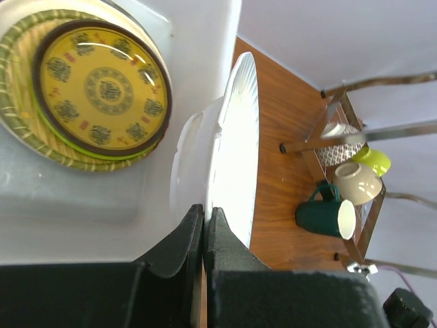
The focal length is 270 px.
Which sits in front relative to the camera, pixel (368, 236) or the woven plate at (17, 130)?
The woven plate at (17, 130)
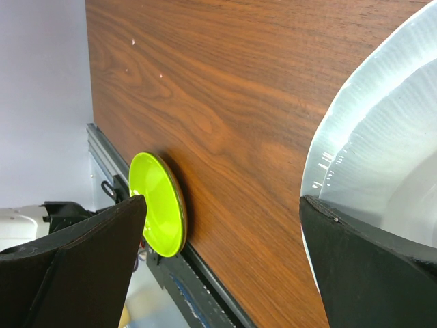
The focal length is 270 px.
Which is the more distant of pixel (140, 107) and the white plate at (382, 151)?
Pixel (140, 107)
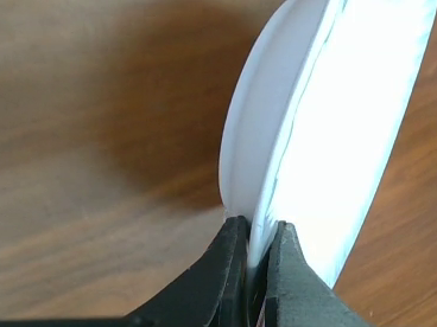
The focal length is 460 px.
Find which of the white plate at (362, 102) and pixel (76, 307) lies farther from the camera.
Pixel (76, 307)
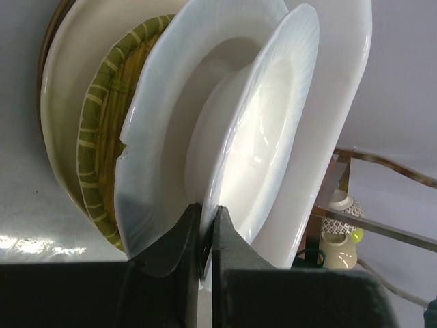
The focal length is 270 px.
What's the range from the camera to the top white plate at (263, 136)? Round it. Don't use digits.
Twenty-two centimetres
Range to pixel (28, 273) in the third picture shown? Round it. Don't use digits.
Twenty-six centimetres
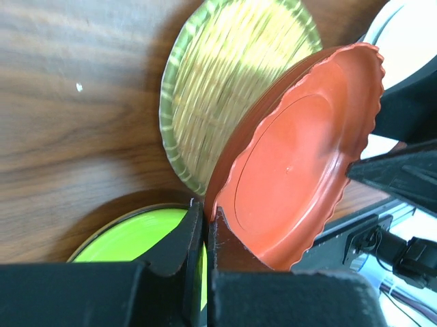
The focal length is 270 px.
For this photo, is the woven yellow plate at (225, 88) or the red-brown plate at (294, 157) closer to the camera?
The red-brown plate
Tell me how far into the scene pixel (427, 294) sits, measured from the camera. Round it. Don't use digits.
Seventy-two centimetres
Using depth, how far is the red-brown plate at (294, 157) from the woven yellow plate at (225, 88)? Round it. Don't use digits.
Eight centimetres
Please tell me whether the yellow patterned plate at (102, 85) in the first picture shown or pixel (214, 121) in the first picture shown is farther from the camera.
The yellow patterned plate at (102, 85) in the first picture shown
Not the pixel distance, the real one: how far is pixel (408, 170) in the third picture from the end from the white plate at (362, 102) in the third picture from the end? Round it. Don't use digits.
Sixteen centimetres
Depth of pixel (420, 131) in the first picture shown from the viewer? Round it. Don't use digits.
Forty-two centimetres
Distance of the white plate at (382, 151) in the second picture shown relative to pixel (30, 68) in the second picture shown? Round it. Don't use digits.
Sixty-three centimetres
